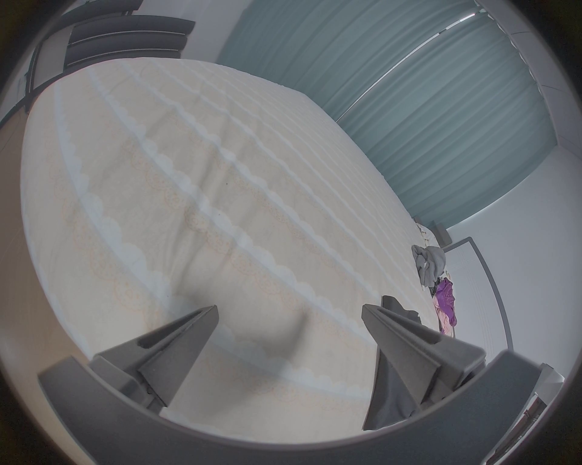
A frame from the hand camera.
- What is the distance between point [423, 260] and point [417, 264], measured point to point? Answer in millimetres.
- 46mm
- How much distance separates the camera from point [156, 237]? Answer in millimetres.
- 94mm
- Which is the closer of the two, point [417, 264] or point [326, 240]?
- Point [326, 240]
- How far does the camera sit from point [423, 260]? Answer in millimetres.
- 524mm
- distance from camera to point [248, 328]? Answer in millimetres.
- 107mm
